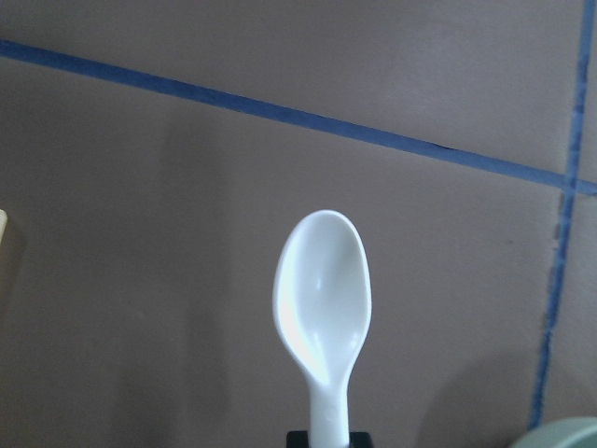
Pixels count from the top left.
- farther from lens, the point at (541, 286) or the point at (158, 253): the point at (541, 286)
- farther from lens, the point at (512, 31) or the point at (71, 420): the point at (512, 31)
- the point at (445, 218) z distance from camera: 29 cm
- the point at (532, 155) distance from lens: 30 cm
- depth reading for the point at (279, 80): 28 cm
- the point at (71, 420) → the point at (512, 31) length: 38 cm
